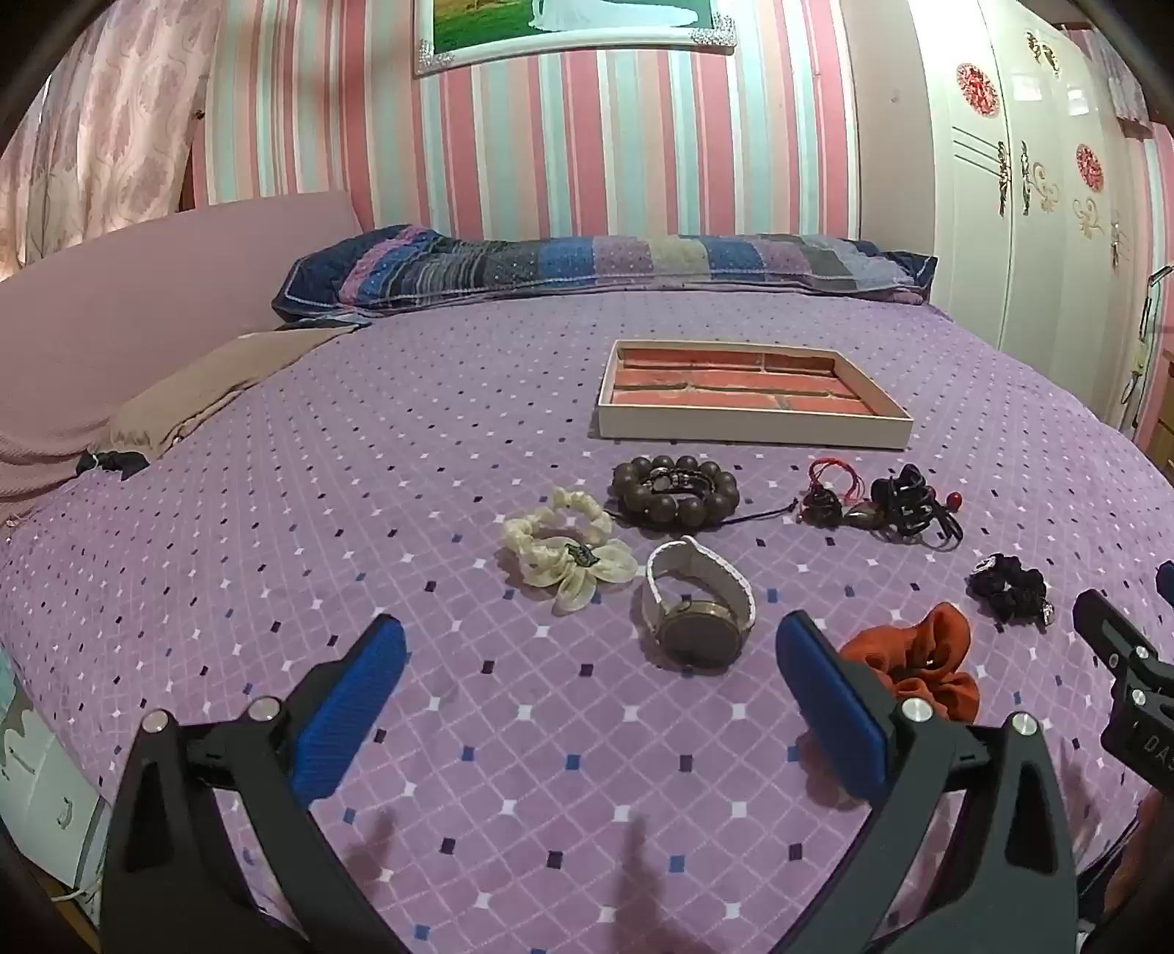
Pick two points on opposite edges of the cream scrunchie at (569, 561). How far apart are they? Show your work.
Physical size ≈ 6.8 cm
Opposite edges: (521, 578), (613, 521)
Size in the image = √((613 − 521)² + (578 − 521)²) = 108 px
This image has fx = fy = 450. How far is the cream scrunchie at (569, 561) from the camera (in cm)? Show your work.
Depth = focal length × physical size ÷ size in the image = 450 × 6.8 ÷ 108 = 28.3 cm
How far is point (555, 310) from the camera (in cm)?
100.9
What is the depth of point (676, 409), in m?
0.411
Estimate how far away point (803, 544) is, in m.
0.286
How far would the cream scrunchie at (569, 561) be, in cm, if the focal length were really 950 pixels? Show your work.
Depth = focal length × physical size ÷ size in the image = 950 × 6.8 ÷ 108 = 59.8 cm
